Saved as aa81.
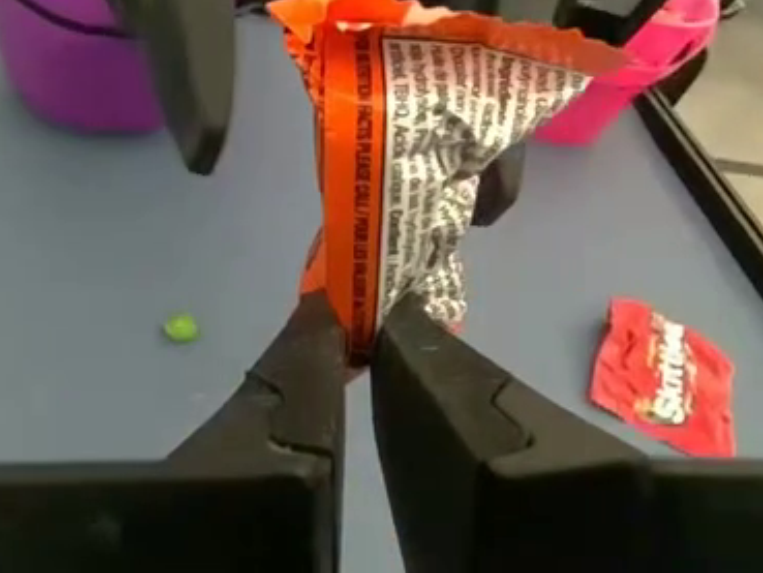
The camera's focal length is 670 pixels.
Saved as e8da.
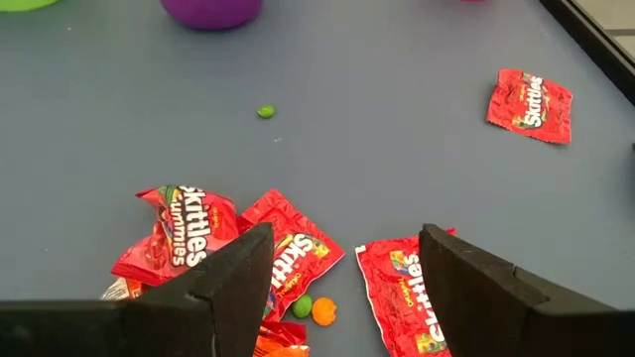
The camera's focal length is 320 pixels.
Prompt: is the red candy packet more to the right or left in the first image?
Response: right

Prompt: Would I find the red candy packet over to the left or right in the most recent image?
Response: right

